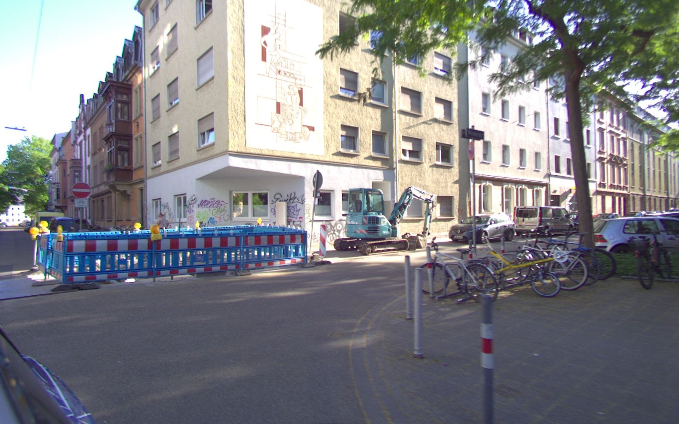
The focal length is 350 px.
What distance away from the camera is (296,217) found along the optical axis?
15.7m

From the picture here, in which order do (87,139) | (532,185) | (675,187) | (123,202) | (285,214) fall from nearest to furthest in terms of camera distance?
(285,214) < (123,202) < (532,185) < (87,139) < (675,187)

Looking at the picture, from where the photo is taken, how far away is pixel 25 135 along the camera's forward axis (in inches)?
1119

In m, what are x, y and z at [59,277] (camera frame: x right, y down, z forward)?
(-6.06, 1.44, 7.78)

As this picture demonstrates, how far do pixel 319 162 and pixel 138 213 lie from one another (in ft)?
47.9

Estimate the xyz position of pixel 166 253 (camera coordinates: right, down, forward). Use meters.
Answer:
(-3.97, 0.99, 8.35)

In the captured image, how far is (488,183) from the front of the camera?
81.0 feet

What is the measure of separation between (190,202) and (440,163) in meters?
14.5

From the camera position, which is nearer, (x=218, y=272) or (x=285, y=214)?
(x=218, y=272)

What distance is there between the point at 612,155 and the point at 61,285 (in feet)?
171

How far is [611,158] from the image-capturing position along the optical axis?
40.9 m

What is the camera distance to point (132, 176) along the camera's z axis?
80.7ft

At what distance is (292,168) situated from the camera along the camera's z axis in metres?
15.3

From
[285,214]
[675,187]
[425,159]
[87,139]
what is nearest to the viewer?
[285,214]

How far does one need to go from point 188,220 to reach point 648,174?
61.2 metres

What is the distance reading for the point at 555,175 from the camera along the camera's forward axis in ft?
103

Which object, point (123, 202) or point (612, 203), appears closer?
point (123, 202)

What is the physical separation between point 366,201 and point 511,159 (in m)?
17.7

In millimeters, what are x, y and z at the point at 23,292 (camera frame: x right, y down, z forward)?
(-7253, 1845, 8246)

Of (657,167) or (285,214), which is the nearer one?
(285,214)

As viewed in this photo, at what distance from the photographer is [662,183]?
182 feet

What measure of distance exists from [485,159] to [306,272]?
19673 mm

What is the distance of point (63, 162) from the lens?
55.6 metres
